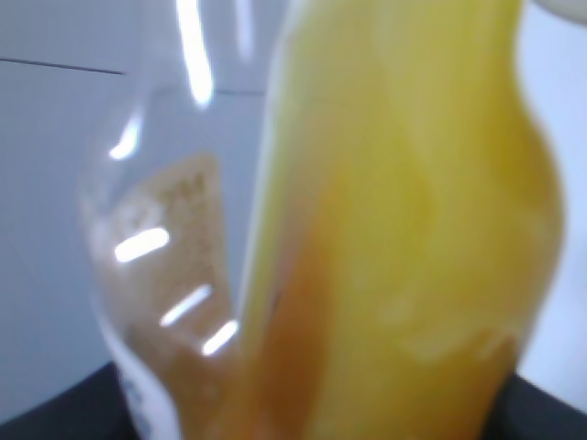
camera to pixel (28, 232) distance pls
about 39.2 cm
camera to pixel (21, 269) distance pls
about 38.6 cm
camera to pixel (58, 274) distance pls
about 39.4 cm
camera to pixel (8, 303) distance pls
about 37.8 cm
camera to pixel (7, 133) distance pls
about 39.7 cm
